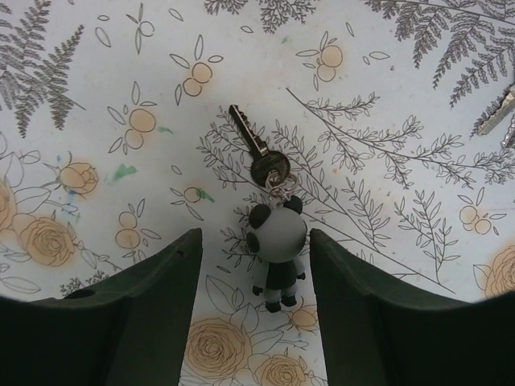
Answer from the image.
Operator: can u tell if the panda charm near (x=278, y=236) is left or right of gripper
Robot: right
